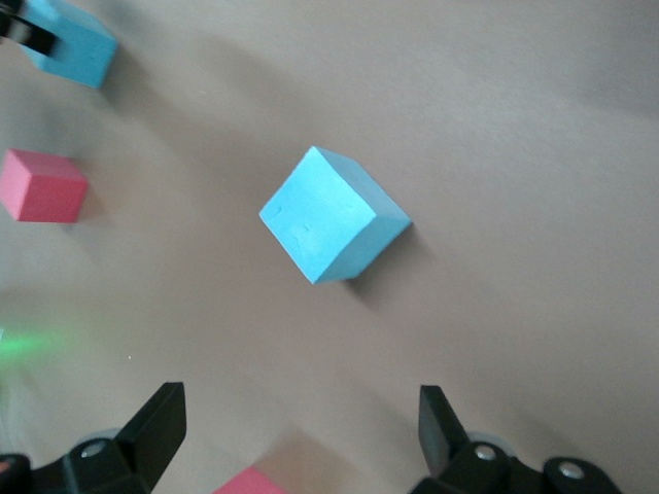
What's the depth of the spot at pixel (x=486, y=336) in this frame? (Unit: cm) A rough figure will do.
25 cm.
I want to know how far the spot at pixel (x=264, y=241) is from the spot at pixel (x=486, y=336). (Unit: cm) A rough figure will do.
19 cm.
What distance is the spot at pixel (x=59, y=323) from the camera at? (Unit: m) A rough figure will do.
0.51 m.
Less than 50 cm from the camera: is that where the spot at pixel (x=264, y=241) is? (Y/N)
Y.
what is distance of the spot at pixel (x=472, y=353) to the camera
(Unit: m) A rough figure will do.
0.25 m.
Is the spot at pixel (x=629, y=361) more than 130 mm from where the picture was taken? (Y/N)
Y.
